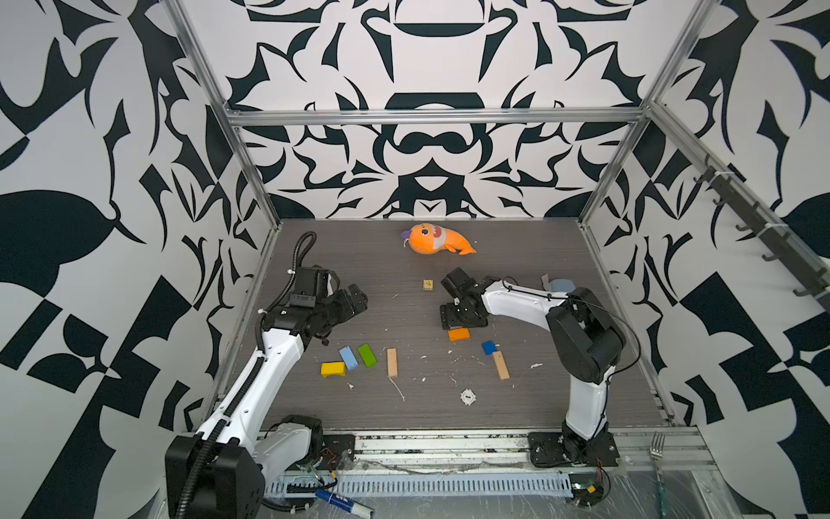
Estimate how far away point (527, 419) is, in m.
0.802
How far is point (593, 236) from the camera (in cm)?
125.0
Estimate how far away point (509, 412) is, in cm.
81.2
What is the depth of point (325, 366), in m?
0.869
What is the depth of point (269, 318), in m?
0.555
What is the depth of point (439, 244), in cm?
108.3
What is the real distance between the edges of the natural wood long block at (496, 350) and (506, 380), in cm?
7.8
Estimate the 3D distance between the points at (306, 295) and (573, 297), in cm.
47.7
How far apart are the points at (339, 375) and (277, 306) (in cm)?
36.4
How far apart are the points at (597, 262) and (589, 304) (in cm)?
73.0
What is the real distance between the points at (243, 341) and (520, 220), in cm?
102.4
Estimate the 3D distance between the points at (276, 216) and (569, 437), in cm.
116.1
